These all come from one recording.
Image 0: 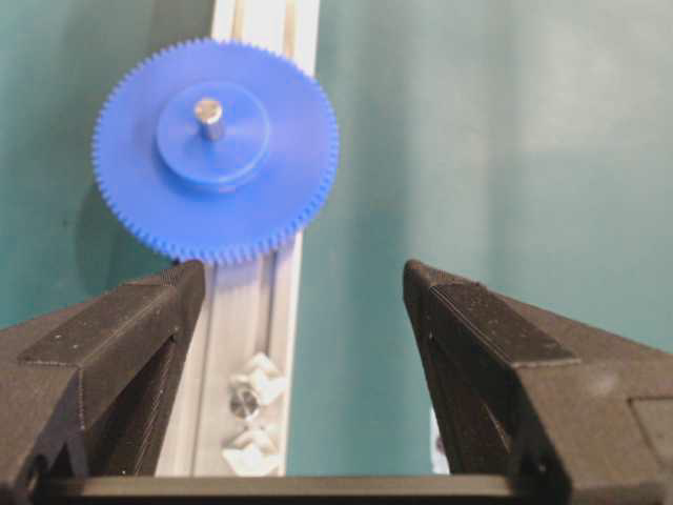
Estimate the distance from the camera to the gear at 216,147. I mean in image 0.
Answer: 29.9 centimeters
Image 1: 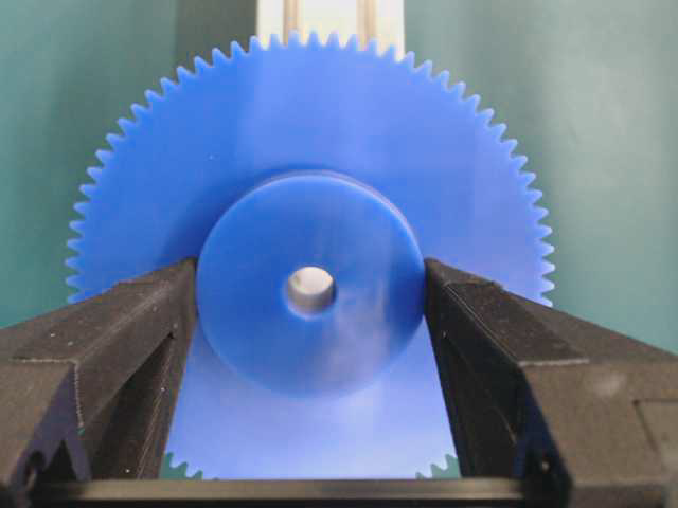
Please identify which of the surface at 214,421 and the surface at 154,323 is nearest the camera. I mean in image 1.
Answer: the surface at 154,323
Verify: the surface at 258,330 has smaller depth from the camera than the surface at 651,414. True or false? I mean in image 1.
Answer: false
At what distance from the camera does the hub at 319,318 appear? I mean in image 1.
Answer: 15.8 centimeters
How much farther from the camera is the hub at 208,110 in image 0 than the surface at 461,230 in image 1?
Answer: 12.2 centimeters
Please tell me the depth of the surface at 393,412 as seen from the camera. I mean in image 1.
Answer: 16.7 centimeters
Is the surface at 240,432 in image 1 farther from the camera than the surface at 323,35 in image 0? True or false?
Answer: false
